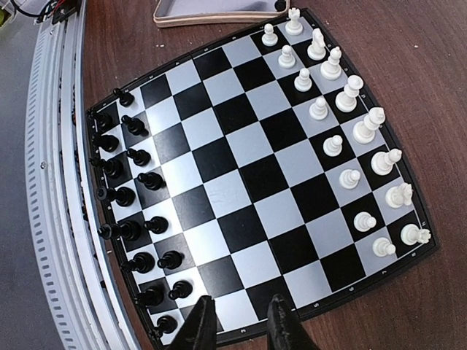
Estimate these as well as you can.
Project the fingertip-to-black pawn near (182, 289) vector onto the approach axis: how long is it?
7.1 cm
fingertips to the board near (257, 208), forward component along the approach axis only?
10.7 cm
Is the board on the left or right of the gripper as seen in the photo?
right
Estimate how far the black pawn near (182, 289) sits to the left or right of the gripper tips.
left 4.8 cm
